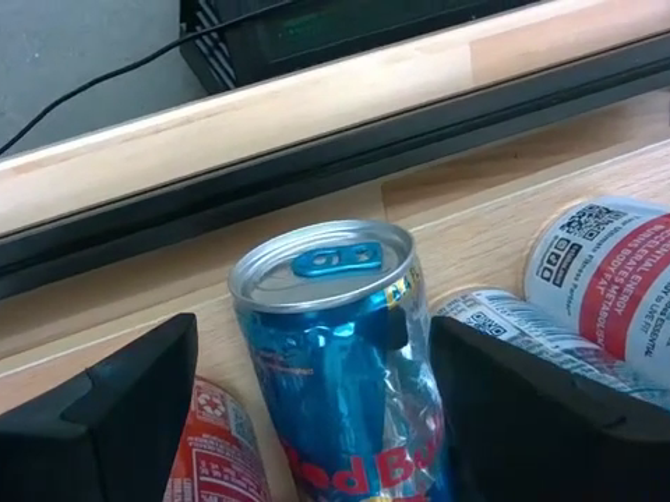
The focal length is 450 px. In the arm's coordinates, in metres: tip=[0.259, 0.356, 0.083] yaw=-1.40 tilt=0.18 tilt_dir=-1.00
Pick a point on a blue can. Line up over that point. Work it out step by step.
Blue can: pixel (342, 366)
Spot straight below the gripper: (315, 334)
Gap right in the image ≈ 0.005 m
Gap up in the image ≈ -0.006 m
Image right, in the arm's axes = (cos(yaw), sin(yaw)) = (cos(-1.40), sin(-1.40)) = (0.170, -0.985)
Image up, in the arm's axes = (-sin(yaw), cos(yaw)) = (0.985, 0.170)
Move = gap right · image right + gap up · image up = 0.005 · (0.170, -0.985) + (-0.006) · (0.985, 0.170) = (-0.005, -0.006) m
Goal = tip + move = (0.259, 0.356) + (-0.005, -0.006) = (0.254, 0.350) m
Distance to move = √((-0.005)² + (-0.006)²) = 0.008 m
Lined up already (within 0.02 m)? 0.008 < 0.02, so yes
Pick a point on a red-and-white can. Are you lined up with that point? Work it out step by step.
Red-and-white can: pixel (624, 285)
Spot straight below the gripper: (315, 334)
Gap right in the image ≈ 0.093 m
Gap up in the image ≈ 0.004 m
Image right, in the arm's axes = (cos(yaw), sin(yaw)) = (cos(-1.40), sin(-1.40)) = (0.170, -0.985)
Image up, in the arm's axes = (-sin(yaw), cos(yaw)) = (0.985, 0.170)
Move = gap right · image right + gap up · image up = 0.093 · (0.170, -0.985) + 0.004 · (0.985, 0.170) = (0.020, -0.091) m
Goal = tip + move = (0.259, 0.356) + (0.020, -0.091) = (0.279, 0.265) m
Distance to move = √(0.020² + (-0.091)²) = 0.093 m
Lined up (within 0.02 m)? 0.093 ≥ 0.02, so no
